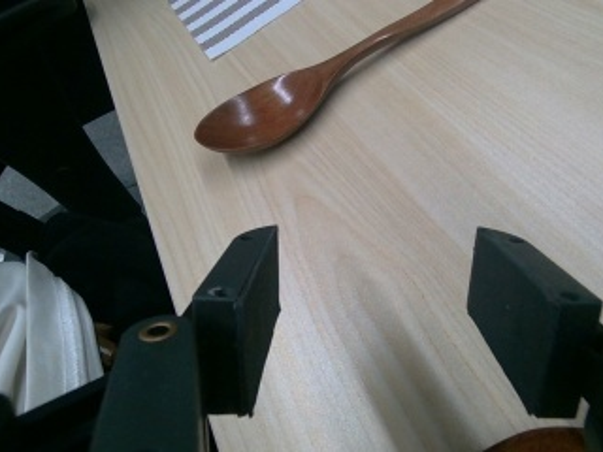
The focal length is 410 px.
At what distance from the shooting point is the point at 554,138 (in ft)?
0.477

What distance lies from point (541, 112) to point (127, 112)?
0.240m

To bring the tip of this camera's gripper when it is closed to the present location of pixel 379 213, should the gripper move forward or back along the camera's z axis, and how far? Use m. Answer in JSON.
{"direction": "forward", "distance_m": 0.048}

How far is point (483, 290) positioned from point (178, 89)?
23.2 centimetres

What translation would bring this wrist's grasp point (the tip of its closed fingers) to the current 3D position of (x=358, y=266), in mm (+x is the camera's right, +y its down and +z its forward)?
(4, 9, 41)

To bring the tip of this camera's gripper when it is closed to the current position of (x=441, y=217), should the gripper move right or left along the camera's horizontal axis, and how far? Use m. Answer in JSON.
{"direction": "right", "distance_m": 0.034}

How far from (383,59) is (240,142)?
83 mm

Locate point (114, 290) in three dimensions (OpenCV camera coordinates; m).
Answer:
(-0.128, 0.045, 0.291)

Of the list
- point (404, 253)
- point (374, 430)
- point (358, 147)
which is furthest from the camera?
point (358, 147)

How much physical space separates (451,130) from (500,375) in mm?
98

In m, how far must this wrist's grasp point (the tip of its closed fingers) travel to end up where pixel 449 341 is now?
0.044

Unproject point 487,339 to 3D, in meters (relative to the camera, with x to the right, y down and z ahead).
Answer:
(0.042, 0.026, 0.089)

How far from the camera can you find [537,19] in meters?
0.176

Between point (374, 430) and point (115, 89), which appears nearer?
point (374, 430)

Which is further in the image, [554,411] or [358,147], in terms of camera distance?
[358,147]

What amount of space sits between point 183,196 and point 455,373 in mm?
150

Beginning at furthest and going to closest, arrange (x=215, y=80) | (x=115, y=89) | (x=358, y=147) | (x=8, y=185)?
(x=8, y=185)
(x=115, y=89)
(x=215, y=80)
(x=358, y=147)

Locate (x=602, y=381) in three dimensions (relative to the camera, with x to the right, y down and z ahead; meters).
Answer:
(0.048, 0.025, 0.061)

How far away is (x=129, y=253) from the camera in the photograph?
32.3 cm

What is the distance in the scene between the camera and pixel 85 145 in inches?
17.32

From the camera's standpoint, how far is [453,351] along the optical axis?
0.125m

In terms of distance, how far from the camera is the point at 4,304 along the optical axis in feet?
0.744

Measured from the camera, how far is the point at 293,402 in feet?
0.449

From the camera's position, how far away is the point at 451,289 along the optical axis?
0.440 feet

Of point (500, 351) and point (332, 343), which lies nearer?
point (500, 351)

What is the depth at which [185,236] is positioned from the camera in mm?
196

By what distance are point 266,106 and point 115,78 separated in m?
0.159
